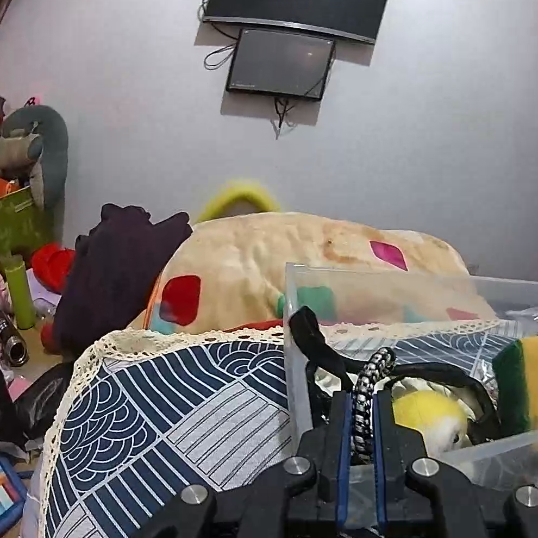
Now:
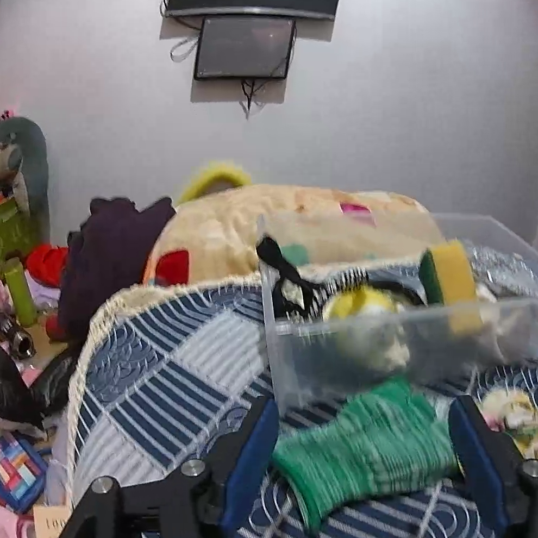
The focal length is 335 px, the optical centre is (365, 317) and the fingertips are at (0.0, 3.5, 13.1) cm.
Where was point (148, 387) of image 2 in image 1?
[133, 474]
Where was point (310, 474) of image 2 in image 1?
out of view
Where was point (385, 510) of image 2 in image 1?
out of view
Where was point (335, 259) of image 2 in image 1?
[367, 312]
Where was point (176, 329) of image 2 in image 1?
[173, 395]
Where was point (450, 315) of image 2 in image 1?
[535, 442]
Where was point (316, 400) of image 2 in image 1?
[354, 527]
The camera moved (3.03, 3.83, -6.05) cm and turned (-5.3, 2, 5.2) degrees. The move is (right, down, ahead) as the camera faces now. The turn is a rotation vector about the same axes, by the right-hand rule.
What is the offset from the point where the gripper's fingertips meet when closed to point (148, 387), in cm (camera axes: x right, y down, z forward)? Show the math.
Same point in image 1: (133, 474)
Lens distortion: too large to triangulate
Depth by eye ~ 21.0 cm
Right of the camera ~ -16.3 cm
Down from the camera ~ 5.3 cm
Offset = (right, down, depth) - fingertips = (-16.3, 5.3, 21.0) - (0.0, 3.5, 13.1) = (-16.3, 1.8, 7.9) cm
Between the fingers? no
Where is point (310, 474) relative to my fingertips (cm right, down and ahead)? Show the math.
Same point in image 1: out of view, so can't triangulate
Depth by eye ~ 16.6 cm
Right of the camera ~ -3.0 cm
Down from the camera ~ 8.5 cm
Offset = (right, down, depth) - fingertips = (-3.0, 8.5, 16.6) - (0.0, 3.5, 13.1) = (-3.0, 5.0, 3.5) cm
Between the fingers? no
